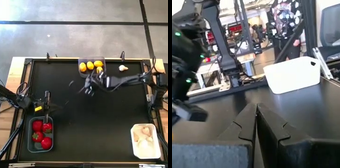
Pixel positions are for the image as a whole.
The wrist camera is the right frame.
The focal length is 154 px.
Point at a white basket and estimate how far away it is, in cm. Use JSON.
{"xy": [294, 76], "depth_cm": 54.5}
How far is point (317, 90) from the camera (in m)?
0.52
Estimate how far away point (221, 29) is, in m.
0.58
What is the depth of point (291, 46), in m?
0.66
